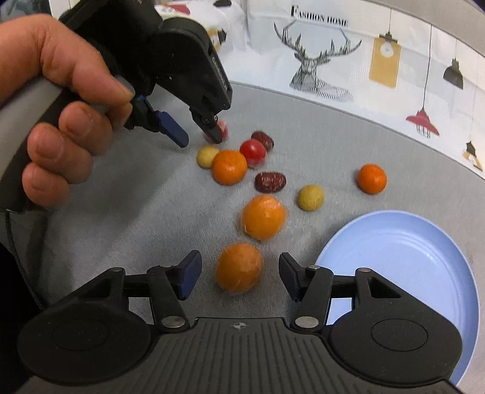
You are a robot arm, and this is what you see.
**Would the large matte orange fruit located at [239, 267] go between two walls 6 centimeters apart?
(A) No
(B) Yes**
(B) Yes

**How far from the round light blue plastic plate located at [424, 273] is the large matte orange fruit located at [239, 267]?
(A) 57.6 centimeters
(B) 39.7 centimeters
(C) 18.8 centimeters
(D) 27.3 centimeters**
(C) 18.8 centimeters

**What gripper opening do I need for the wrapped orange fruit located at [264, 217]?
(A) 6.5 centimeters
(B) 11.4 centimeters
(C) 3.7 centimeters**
(C) 3.7 centimeters

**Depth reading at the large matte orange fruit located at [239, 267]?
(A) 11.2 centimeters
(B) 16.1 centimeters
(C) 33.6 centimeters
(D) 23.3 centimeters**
(B) 16.1 centimeters

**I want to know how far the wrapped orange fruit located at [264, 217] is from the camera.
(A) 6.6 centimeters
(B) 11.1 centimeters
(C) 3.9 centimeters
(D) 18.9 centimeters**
(D) 18.9 centimeters

